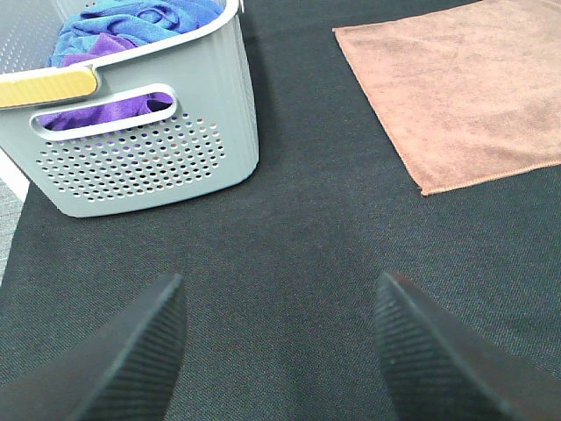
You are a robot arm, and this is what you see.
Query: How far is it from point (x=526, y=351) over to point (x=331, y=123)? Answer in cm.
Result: 31.0 cm
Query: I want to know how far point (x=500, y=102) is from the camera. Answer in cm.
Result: Roughly 51.8 cm.
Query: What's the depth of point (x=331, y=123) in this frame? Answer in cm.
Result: 53.0 cm from the camera.
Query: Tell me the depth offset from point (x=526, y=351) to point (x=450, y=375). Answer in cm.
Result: Just about -26.3 cm.
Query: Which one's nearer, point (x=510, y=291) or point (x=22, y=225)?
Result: I'd say point (x=510, y=291).
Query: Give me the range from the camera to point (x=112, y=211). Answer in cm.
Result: It's about 45.3 cm away.
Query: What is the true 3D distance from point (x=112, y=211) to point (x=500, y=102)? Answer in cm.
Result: I get 45.9 cm.
